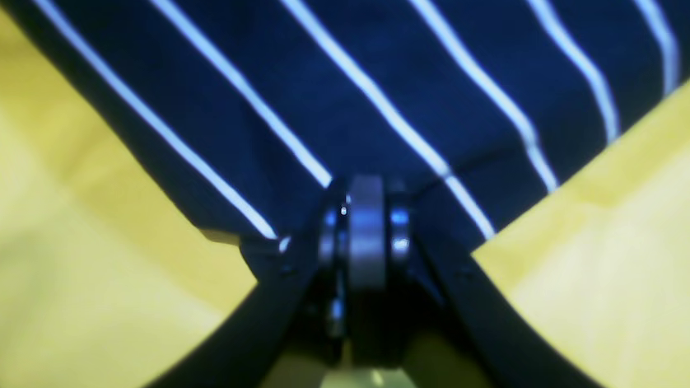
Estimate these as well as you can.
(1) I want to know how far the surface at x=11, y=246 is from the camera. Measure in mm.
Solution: ~175 millimeters
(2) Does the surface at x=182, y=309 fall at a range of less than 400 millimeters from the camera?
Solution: Yep
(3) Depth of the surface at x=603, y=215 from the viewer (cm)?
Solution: ~18 centimeters
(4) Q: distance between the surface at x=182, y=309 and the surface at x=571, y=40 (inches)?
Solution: ~7 inches
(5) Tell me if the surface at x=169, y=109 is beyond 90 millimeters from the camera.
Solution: Yep
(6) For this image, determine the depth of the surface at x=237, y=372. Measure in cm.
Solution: ~6 centimeters
